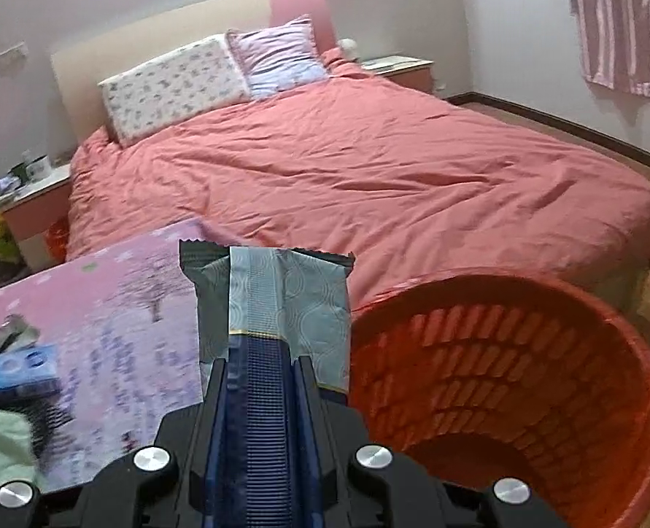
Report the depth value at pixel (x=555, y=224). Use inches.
32.4
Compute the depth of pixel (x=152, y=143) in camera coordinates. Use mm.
1753
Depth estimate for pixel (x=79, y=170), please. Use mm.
1662
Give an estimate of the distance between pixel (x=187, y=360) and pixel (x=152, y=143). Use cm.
166.2
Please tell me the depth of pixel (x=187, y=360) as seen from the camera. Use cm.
32.6
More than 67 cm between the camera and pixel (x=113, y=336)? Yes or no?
no
